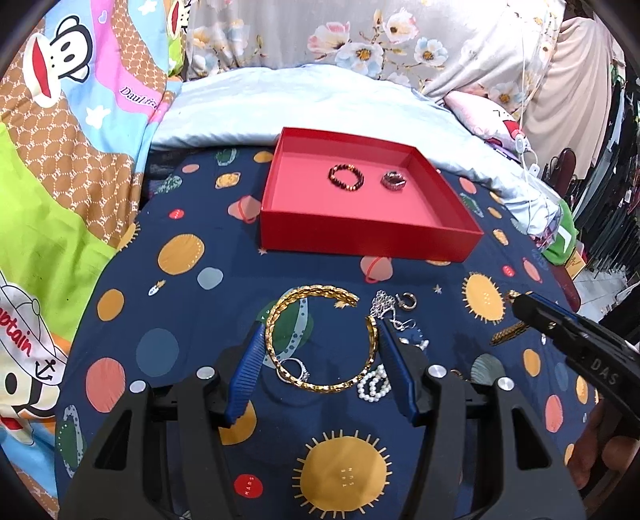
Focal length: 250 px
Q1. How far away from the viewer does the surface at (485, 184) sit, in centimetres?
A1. about 47.0 centimetres

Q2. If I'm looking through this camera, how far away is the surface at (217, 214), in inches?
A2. about 10.7 inches

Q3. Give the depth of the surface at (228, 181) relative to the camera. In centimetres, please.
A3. about 32.1 centimetres

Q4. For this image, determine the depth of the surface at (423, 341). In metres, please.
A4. about 0.198 metres

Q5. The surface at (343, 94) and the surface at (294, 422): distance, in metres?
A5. about 0.878 metres

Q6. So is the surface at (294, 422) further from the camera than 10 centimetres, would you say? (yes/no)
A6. yes

